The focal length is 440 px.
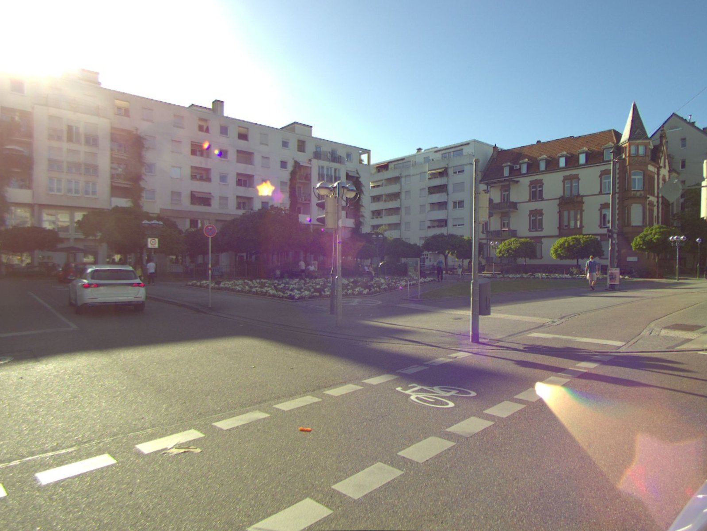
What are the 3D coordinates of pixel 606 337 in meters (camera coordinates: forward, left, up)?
(8.63, -5.08, -1.39)

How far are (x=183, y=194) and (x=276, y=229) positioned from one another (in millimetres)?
23658

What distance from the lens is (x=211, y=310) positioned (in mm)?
14688

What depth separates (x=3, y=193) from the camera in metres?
40.7

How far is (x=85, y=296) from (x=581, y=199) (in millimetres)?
56669

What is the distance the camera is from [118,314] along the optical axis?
1337cm

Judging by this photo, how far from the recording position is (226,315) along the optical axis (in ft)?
44.5

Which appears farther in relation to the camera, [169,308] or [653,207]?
[653,207]

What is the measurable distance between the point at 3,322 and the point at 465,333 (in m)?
11.5

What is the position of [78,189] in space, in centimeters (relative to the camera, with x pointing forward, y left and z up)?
(4407, 2692, 718)

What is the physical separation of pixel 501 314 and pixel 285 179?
1991 inches

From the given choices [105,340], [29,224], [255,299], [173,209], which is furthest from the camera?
[173,209]

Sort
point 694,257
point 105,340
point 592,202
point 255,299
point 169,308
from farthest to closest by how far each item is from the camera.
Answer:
point 694,257, point 592,202, point 255,299, point 169,308, point 105,340

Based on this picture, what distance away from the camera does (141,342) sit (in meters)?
8.58

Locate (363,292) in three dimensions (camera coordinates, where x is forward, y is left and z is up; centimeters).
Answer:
(1877, -45, -112)

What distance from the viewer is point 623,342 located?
26.8 ft

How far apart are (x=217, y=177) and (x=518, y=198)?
41.2m

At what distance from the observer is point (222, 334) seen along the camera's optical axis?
31.4ft

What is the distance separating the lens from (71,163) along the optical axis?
4365 centimetres

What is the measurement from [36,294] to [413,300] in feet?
54.8

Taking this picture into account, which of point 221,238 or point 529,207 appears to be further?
point 529,207

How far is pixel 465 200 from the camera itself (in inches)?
2734
